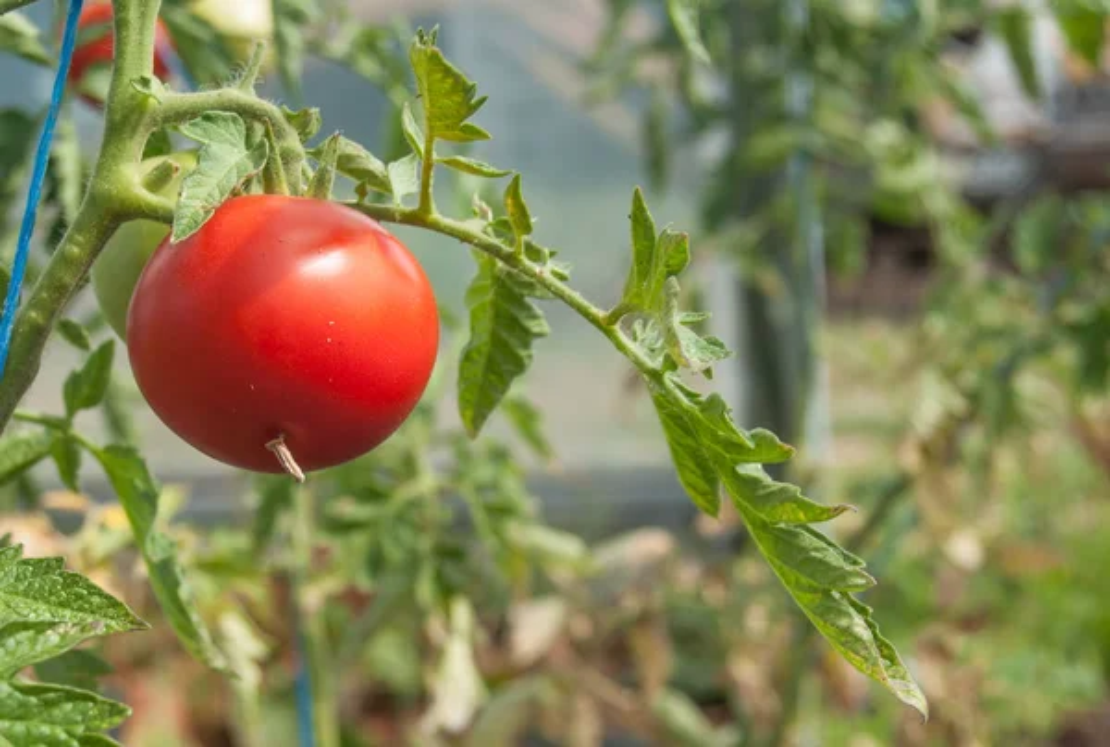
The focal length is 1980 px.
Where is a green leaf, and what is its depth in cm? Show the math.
Location: (158, 550)
Edge pixels: (113, 446), (215, 668)
Size in the image = sqrt((215 - 113)**2 + (668 - 446)**2) = 244 px
Real size ~ 6.3 cm
Depth = focal length * real size / size in the image = 1980 * 6.3 / 244 = 51.1 cm
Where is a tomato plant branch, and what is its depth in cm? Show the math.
Location: (522, 269)
Edge pixels: (352, 202), (659, 372)
Size in the image = sqrt((659 - 352)**2 + (372 - 202)**2) = 351 px
Real size ~ 8.2 cm
Depth = focal length * real size / size in the image = 1980 * 8.2 / 351 = 46.3 cm
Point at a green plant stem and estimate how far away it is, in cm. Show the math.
Location: (428, 176)
Edge pixels: (426, 215), (430, 128)
Size in the image = sqrt((430 - 426)**2 + (215 - 128)**2) = 87 px
Real size ~ 2.0 cm
Depth = focal length * real size / size in the image = 1980 * 2.0 / 87 = 45.5 cm
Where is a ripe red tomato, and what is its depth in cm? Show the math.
Location: (283, 331)
Edge pixels: (128, 339), (435, 328)
Size in the image = sqrt((435 - 128)**2 + (339 - 328)**2) = 307 px
Real size ~ 6.8 cm
Depth = focal length * real size / size in the image = 1980 * 6.8 / 307 = 43.9 cm
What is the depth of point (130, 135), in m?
0.443
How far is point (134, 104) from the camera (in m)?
0.441
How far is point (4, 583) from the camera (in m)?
0.421
